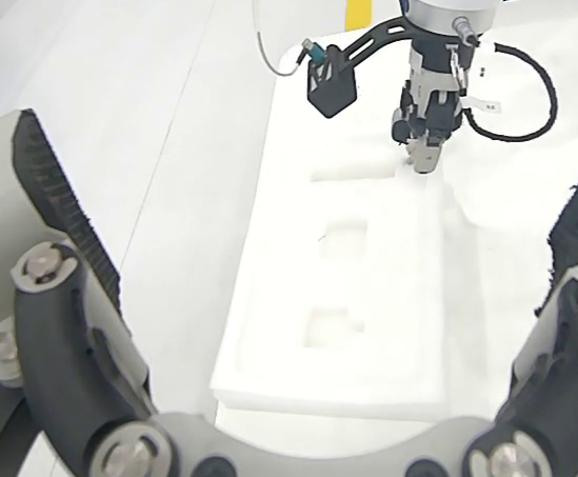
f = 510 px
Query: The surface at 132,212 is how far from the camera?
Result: 62.3 in
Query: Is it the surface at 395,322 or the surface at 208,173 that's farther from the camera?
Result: the surface at 208,173
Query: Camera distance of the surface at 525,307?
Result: 17.9 in
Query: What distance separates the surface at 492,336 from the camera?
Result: 17.9 in
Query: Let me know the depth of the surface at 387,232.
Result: 19.8 in
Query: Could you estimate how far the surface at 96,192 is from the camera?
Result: 66.3 in
